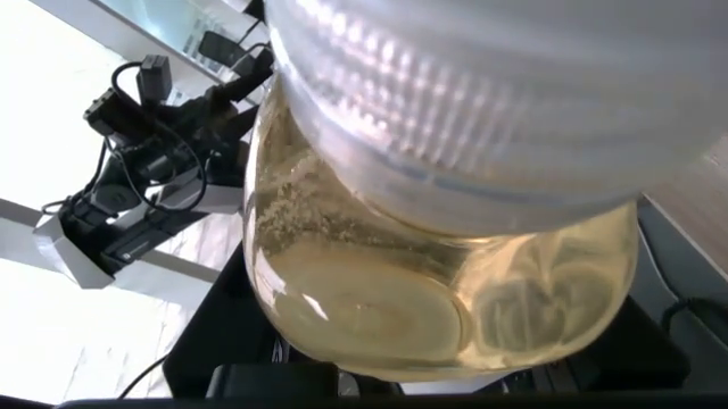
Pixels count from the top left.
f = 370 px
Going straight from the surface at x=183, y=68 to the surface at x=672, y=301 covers 2.866 m.
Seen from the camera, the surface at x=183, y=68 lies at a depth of 2.572 m.
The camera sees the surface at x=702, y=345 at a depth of 0.827 m.
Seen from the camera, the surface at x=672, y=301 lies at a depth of 0.906 m.
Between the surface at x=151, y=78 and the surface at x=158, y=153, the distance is 0.091 m.
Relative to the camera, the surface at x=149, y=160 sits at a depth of 0.464 m.
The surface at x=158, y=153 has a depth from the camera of 0.461 m.
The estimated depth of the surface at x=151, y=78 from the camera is 0.421 m.
